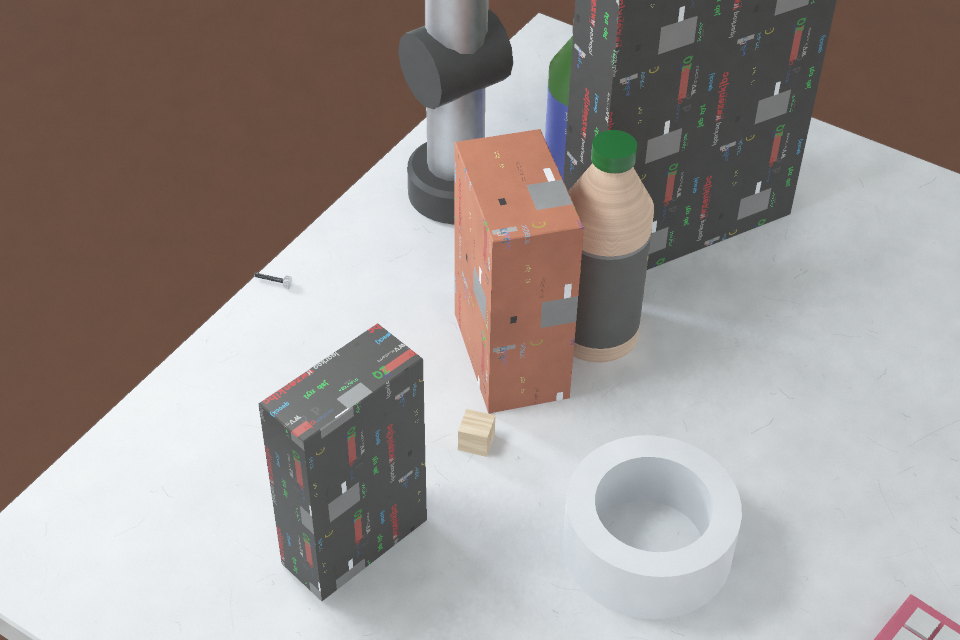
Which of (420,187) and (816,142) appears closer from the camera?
(420,187)

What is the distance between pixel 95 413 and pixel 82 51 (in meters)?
0.90

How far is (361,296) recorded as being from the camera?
116.7 centimetres

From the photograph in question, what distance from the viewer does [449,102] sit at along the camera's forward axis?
3.760 feet

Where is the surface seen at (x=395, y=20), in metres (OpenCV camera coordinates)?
(-0.162, -0.576, 2.916)

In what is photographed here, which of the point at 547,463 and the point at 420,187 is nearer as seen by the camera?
the point at 547,463

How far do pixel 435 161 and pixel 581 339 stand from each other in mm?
200

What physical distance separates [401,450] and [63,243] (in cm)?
167.1

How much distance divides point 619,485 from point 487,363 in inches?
4.95

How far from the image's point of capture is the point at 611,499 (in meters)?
1.02

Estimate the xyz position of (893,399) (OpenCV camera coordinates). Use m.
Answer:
(0.300, 0.058, 1.101)

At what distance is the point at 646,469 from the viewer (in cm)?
101.1

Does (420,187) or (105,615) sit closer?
(105,615)

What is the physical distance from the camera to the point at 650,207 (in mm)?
1044

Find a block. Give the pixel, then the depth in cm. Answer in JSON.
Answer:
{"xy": [476, 432], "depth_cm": 104.8}

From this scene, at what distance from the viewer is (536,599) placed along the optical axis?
0.98 meters

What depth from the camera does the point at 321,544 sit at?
93.6cm

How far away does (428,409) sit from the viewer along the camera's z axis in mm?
1090
